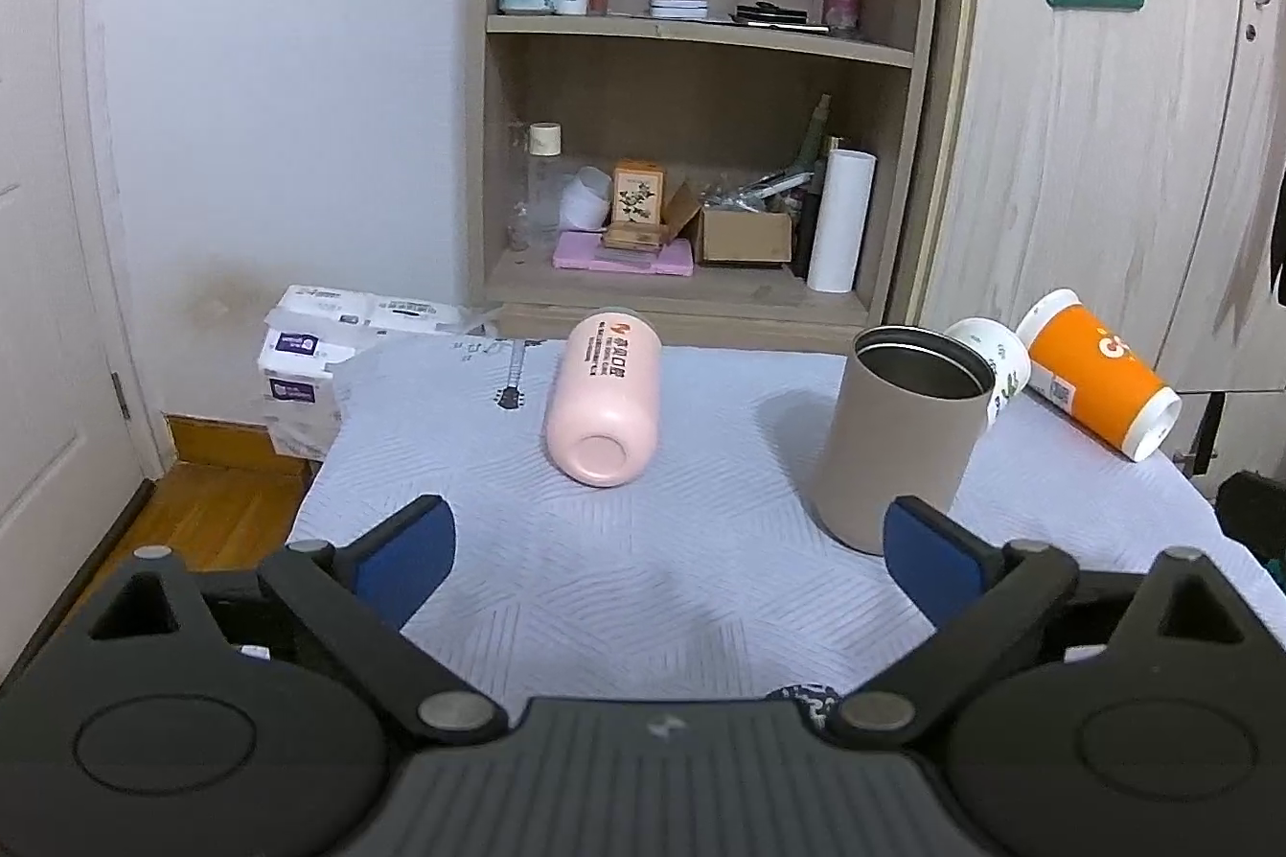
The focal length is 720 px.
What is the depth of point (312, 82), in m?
1.020
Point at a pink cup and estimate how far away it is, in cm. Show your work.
Position in the image: (608, 395)
Opposite edges: (548, 398), (660, 401)
Apparent size = sqrt((660 - 548)^2 + (401 - 398)^2) = 112 px
Real size ≈ 6.0 cm
Distance = focal length * real size / apparent size = 720 * 6.0 / 112 = 38.6 cm
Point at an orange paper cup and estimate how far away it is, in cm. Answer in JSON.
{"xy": [1096, 374], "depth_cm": 45.4}
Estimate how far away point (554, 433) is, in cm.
36.9
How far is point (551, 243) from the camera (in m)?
0.942
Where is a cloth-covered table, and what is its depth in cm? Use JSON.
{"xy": [701, 590], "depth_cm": 32.4}
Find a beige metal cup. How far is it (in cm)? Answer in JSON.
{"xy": [907, 446], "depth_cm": 31.5}
